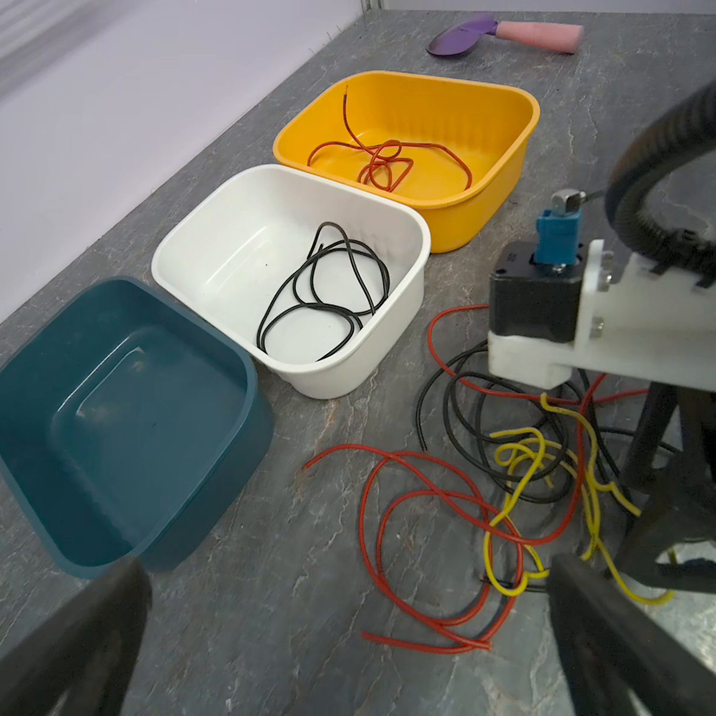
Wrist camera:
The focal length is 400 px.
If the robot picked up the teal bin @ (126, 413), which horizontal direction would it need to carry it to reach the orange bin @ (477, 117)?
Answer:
right
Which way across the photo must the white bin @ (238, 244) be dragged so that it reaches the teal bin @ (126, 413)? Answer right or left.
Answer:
left
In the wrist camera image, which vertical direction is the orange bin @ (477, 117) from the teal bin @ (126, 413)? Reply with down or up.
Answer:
up
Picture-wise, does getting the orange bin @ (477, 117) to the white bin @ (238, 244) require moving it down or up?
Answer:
down
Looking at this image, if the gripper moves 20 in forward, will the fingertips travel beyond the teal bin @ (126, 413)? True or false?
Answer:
true
